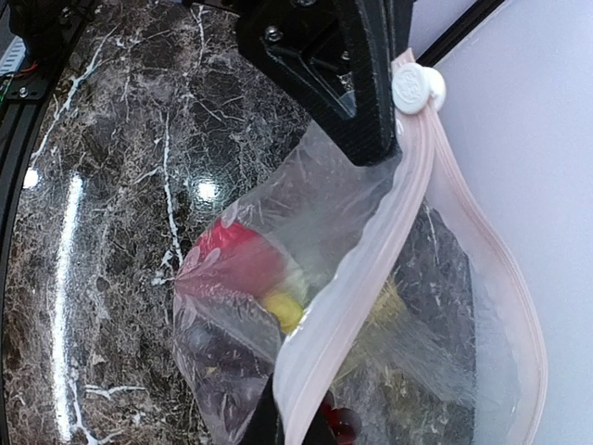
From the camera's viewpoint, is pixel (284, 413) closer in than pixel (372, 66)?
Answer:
yes
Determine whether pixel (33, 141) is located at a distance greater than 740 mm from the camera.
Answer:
no
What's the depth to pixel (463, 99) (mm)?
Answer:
about 577 mm
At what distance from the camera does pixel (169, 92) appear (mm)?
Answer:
about 406 mm
